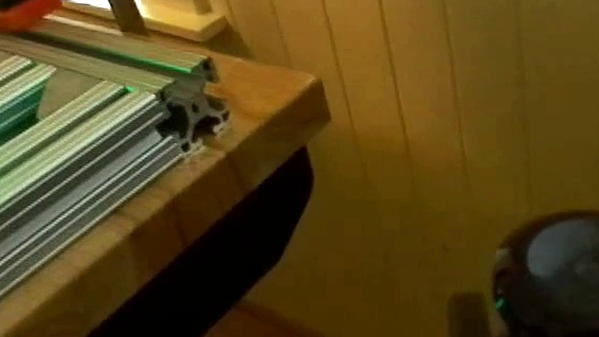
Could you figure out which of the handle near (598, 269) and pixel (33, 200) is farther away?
I think pixel (33, 200).

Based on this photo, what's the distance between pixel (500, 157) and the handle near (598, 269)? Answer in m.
Around 0.69 m.

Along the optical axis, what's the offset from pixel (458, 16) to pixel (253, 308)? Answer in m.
The gap is 0.75 m.

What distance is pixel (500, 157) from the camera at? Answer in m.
Estimated at 0.81 m.

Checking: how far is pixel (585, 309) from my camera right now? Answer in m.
0.13 m or so.

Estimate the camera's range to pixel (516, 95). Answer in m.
0.75 m.

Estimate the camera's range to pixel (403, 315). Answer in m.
Close to 1.14 m.

